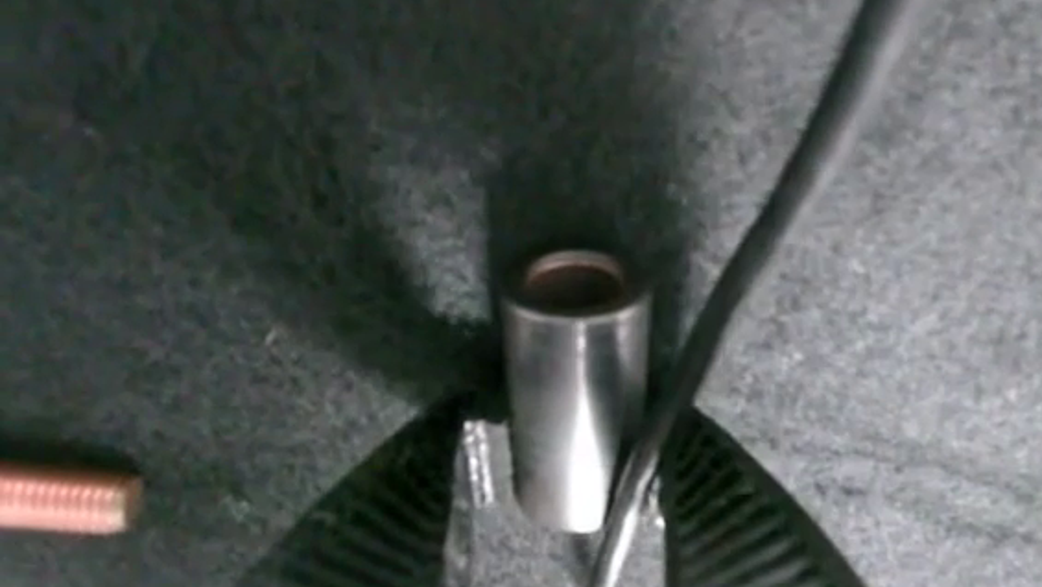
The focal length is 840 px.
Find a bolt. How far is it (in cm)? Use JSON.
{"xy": [67, 501], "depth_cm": 14.8}
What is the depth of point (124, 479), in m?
0.152
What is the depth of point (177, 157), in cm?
12.3
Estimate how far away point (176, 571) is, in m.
0.164
